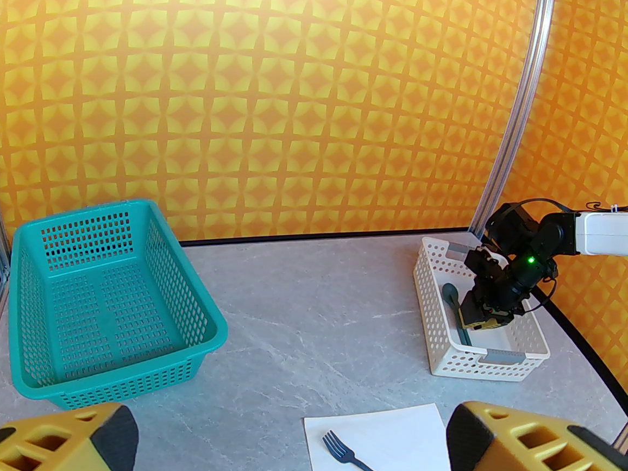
For the fork at x=337, y=447, what's the left/right correction for the gripper?
[A] 0.078 metres to the left
[B] 0.078 metres to the right
B
As viewed from the wrist camera, by how much is the fork at x=337, y=447 above or below the gripper's line?
[A] 0.313 metres up
[B] 0.313 metres down
B
tcp to the fork at x=337, y=447 along the approach axis, how far
[A] 1.464 metres
[B] 0.167 metres
[C] 0.344 metres
[D] 0.710 metres
B
